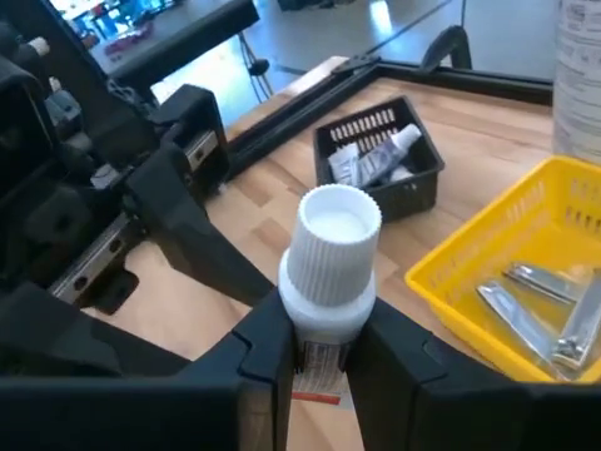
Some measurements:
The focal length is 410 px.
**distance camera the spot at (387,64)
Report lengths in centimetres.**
63.2

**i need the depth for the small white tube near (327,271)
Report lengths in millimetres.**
74

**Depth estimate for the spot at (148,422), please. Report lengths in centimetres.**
3.3

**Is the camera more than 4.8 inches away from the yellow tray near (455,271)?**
yes

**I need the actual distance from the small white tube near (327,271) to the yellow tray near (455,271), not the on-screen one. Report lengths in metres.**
0.240

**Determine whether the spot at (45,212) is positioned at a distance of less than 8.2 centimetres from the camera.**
no

